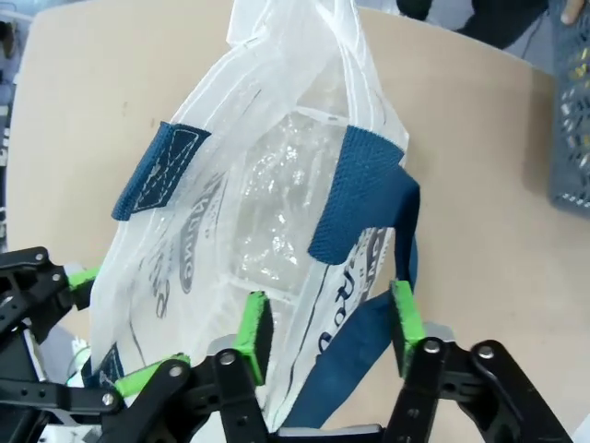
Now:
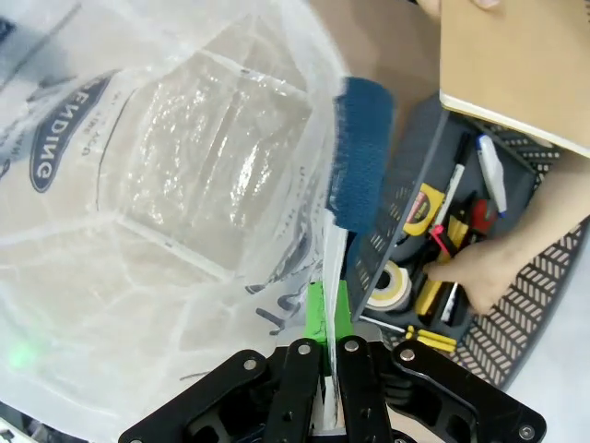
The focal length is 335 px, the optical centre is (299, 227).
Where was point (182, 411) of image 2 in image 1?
on the gripper
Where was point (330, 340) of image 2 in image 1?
on the gripper
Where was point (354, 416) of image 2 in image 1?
on the gripper
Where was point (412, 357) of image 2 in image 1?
on the gripper
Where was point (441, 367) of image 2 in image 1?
on the gripper
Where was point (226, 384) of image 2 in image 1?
on the gripper
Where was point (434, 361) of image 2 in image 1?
on the gripper
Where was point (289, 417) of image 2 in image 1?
on the gripper
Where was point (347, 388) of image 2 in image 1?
on the gripper
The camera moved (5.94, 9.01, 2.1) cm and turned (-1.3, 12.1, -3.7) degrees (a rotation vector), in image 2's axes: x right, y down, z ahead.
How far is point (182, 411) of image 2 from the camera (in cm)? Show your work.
Same point in image 1: it moves with the camera, so can't triangulate
Estimated depth ≈ 7.6 cm
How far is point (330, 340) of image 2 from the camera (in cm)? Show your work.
Same point in image 1: it moves with the camera, so can't triangulate
Estimated depth ≈ 10.8 cm
